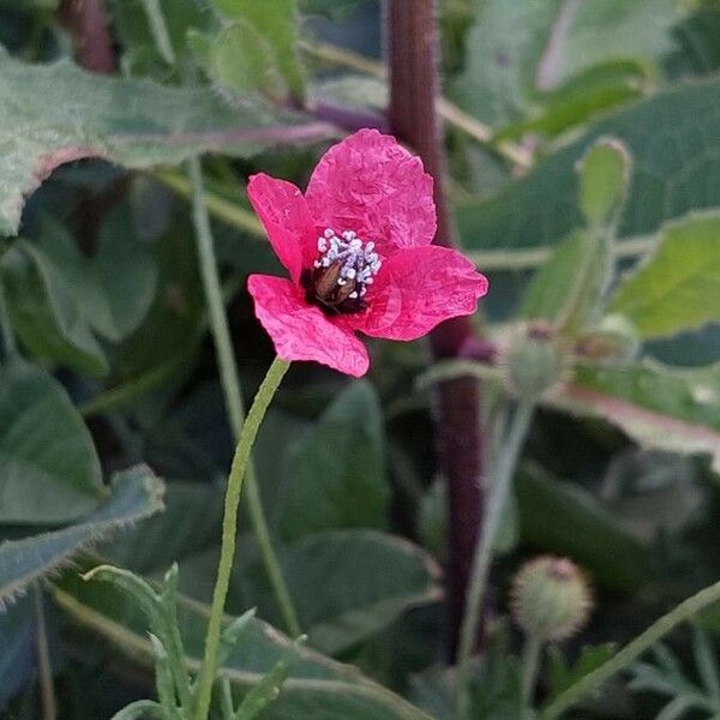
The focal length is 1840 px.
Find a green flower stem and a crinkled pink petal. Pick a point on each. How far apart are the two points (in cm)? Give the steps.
Green flower stem: at (237, 393), depth ≈ 28.9 cm
Crinkled pink petal: at (420, 293), depth ≈ 23.0 cm
Offset across the image ≈ 3.0 cm
Depth offset = 28.9 - 23.0 = 5.9 cm
Total distance = √(offset across the image² + depth offset²) = √(3.0² + 5.9²) = 6.6 cm
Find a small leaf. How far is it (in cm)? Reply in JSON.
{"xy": [339, 469], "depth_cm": 31.5}
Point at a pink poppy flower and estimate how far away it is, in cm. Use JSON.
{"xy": [355, 255], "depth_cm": 23.8}
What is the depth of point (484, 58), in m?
0.36
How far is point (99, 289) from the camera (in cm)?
31.3
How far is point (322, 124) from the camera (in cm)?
29.1
